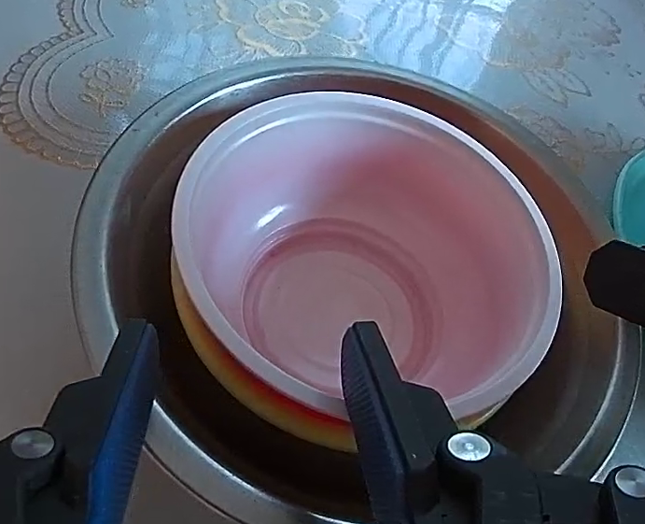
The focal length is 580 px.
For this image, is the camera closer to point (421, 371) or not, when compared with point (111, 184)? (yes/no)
no
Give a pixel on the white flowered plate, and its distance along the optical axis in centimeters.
not found
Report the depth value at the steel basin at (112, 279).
approximately 14.1 cm
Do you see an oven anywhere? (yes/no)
no
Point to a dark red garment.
can't see any dark red garment
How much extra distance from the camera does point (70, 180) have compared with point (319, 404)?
approximately 9.2 cm
